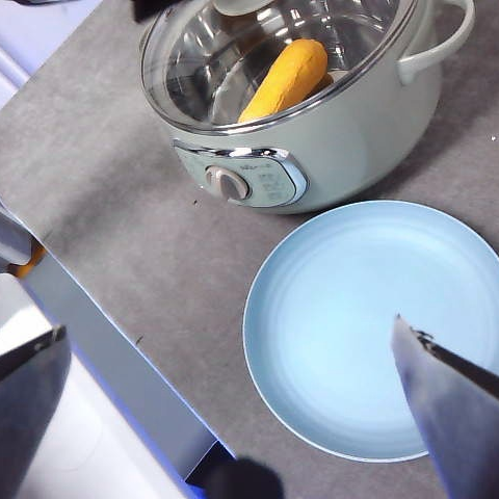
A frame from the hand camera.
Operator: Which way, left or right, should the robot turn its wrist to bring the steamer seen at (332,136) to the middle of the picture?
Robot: Right.
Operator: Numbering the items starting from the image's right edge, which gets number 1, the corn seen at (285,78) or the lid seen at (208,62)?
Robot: The corn.
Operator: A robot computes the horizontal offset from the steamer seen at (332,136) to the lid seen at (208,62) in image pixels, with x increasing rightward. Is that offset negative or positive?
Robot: Negative.
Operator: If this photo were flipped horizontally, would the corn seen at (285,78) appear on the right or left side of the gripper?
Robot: Left.
